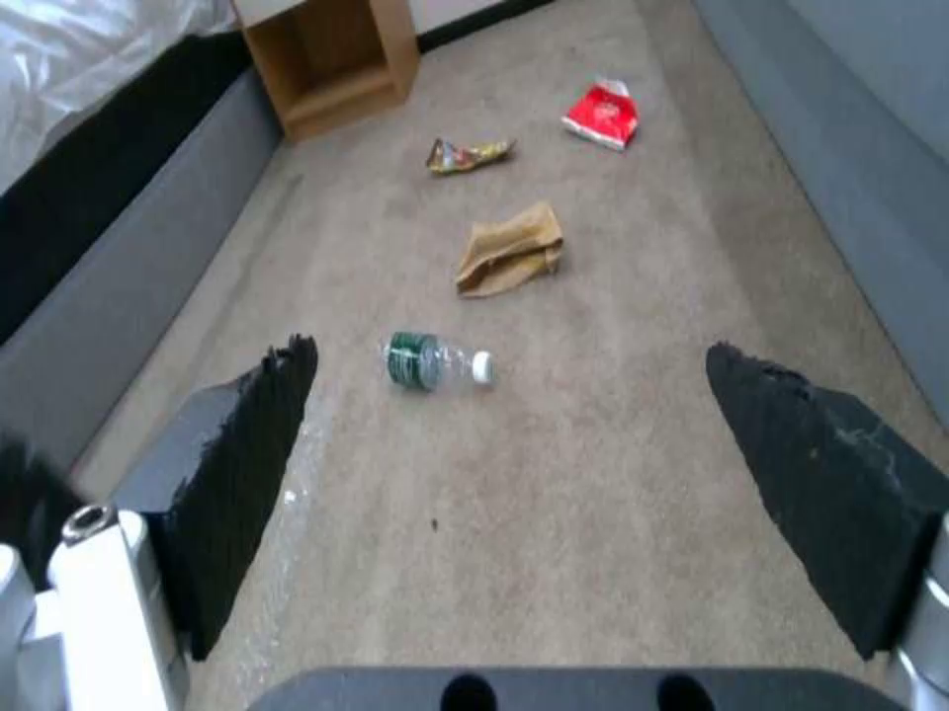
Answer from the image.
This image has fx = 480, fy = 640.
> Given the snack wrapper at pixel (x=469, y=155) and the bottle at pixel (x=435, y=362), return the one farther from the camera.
That's the snack wrapper.
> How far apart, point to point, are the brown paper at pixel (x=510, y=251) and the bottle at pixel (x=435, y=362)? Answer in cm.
About 19.2 cm.
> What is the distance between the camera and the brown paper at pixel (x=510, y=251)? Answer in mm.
The depth is 753 mm.
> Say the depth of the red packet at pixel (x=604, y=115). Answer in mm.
It's about 950 mm away.
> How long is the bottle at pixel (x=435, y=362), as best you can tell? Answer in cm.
It measures roughly 16.1 cm.
